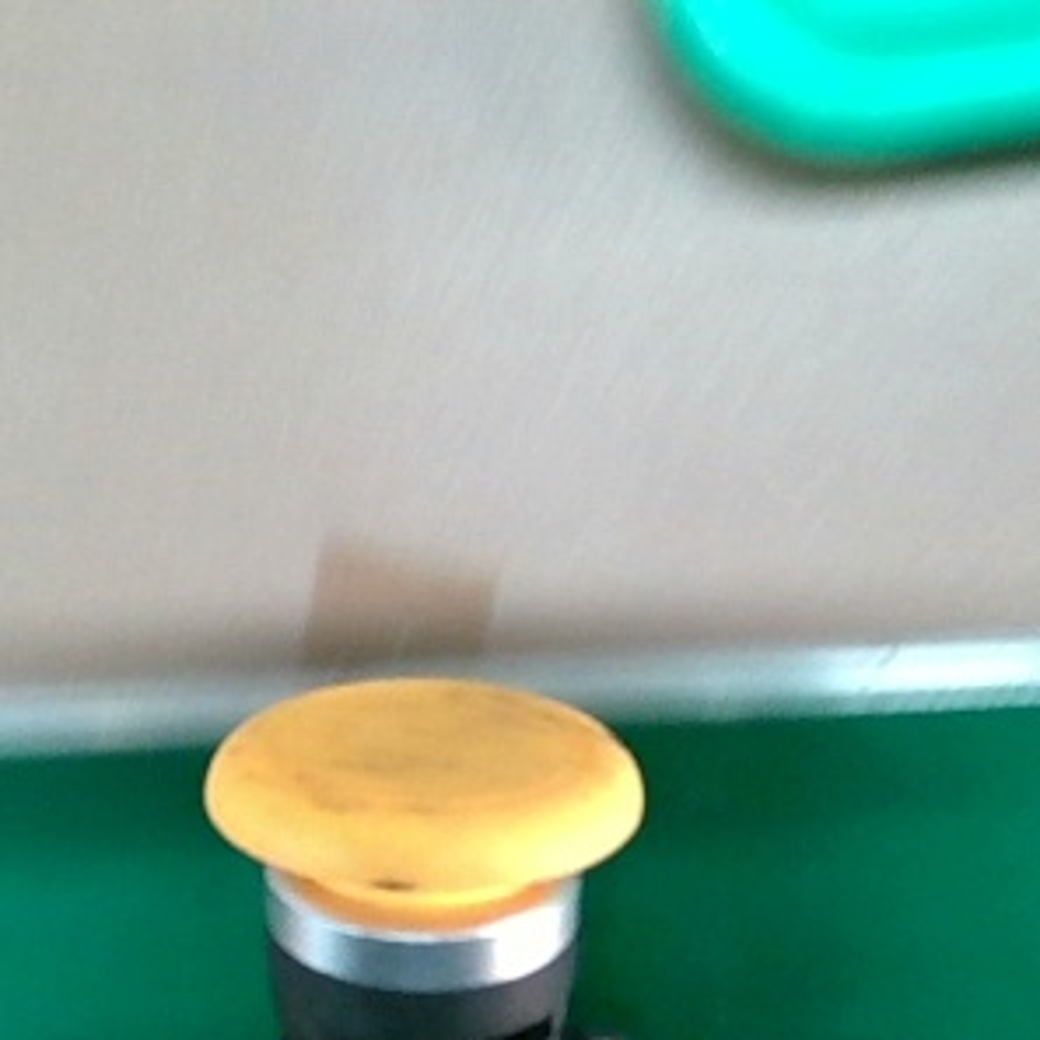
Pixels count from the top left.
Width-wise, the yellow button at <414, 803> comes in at 41 mm.
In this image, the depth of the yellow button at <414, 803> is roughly 124 mm.
